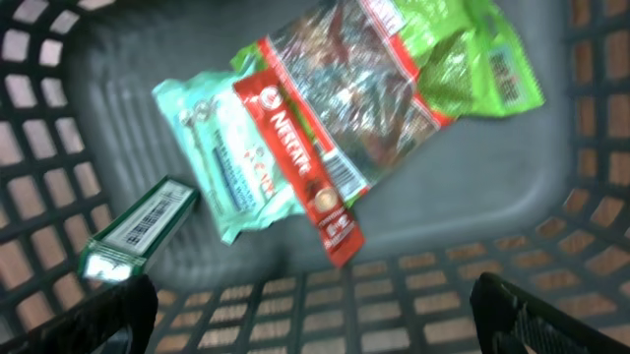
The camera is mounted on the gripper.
If the photo were read like a map with north at the top, which of the red packet seen at <291, 147> or the green packet seen at <121, 252> would be further south?

The green packet.

To widen the gap between the green packet seen at <121, 252> and the red packet seen at <291, 147> by moving only the red packet seen at <291, 147>, should it be shoved left or right in the image?

Right.

Treating the image as a 2D array with row 0 at the bottom, is the green packet seen at <121, 252> in a lower-numbered row than the red packet seen at <291, 147>?

Yes.

To avoid crossing, the arm entering from the image's left edge should take which object, the green packet seen at <121, 252> or the red packet seen at <291, 147>?

The green packet.

